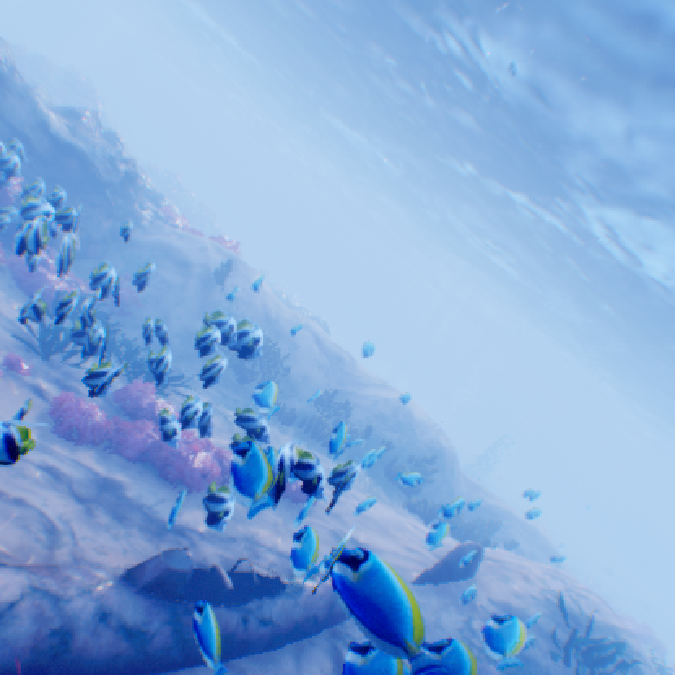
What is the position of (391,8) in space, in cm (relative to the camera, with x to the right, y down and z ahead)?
(164, -1051, 1851)

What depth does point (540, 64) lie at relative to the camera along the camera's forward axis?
601 inches

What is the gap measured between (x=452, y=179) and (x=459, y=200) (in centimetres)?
273

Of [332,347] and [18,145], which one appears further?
[332,347]

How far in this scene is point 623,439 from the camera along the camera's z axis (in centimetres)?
7544

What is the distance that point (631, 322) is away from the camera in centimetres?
2830

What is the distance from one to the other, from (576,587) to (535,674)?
3.50 m

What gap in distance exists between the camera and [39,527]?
6750 mm

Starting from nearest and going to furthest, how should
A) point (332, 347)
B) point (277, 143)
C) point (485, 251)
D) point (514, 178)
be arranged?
1. point (332, 347)
2. point (514, 178)
3. point (485, 251)
4. point (277, 143)

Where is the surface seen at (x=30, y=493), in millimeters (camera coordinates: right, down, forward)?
(-4567, 2321, 7182)

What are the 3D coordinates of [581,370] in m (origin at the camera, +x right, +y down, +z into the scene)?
(22.92, 3.41, 51.16)

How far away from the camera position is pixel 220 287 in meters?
18.0

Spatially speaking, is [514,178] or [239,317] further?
[514,178]

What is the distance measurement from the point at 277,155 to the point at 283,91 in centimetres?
4076

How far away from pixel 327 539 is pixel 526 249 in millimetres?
24758

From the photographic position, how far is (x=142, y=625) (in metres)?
5.67

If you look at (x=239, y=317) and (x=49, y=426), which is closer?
(x=49, y=426)

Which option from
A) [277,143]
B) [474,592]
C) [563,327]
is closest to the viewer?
[474,592]

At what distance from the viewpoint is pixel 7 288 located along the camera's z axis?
11576 mm

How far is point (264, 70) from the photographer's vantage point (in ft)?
128

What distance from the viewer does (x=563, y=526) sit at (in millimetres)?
55291

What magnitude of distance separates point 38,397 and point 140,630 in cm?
552

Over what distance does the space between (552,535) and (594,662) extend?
38562 millimetres
